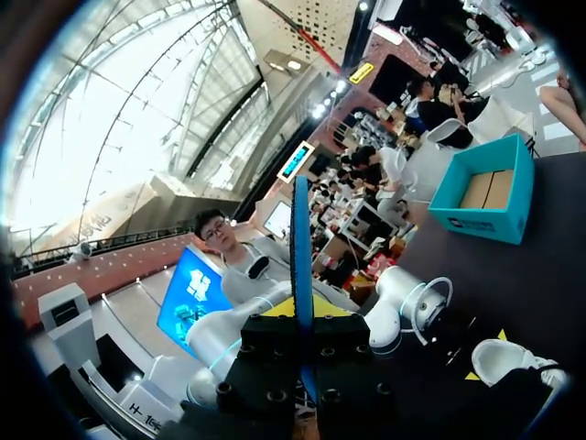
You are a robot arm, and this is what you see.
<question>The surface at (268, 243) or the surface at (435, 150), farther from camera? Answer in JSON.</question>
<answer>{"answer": "surface at (435, 150)"}</answer>
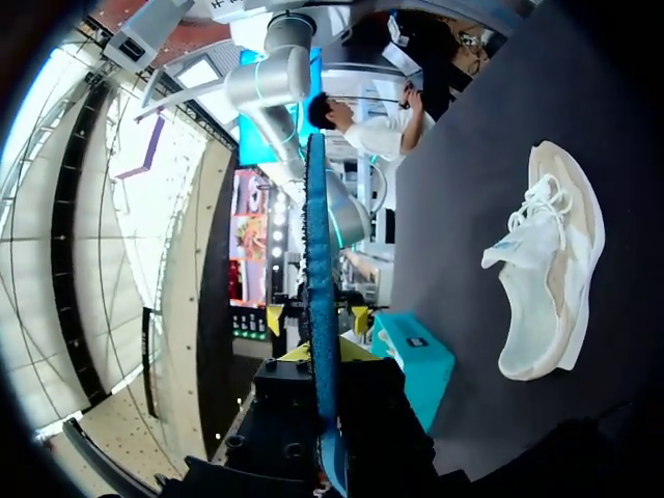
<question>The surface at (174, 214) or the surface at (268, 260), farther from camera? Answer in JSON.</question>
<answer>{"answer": "surface at (268, 260)"}</answer>
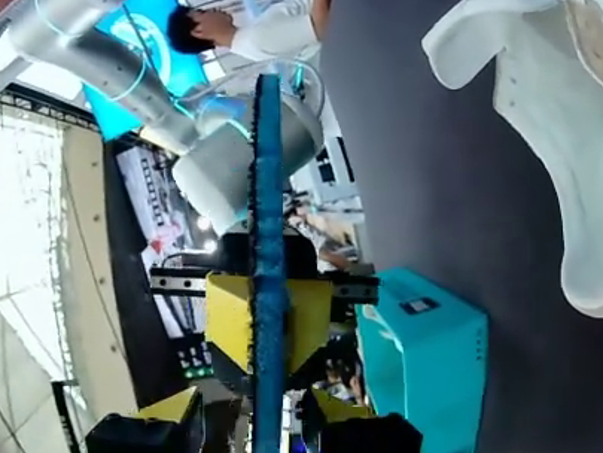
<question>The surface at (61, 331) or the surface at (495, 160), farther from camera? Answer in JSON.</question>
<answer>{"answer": "surface at (61, 331)"}</answer>
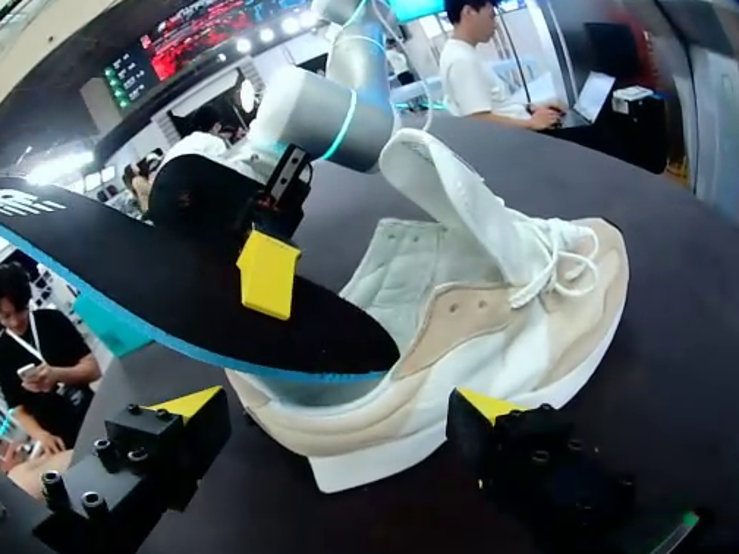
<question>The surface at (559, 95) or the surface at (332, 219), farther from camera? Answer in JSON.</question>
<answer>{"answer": "surface at (559, 95)"}</answer>
